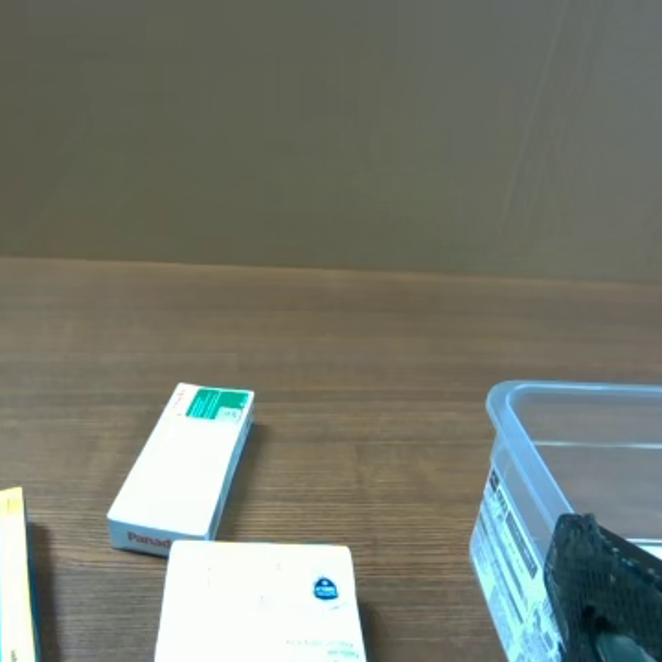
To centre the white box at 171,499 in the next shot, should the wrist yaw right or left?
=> left
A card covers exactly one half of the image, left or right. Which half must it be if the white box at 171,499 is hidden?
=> left
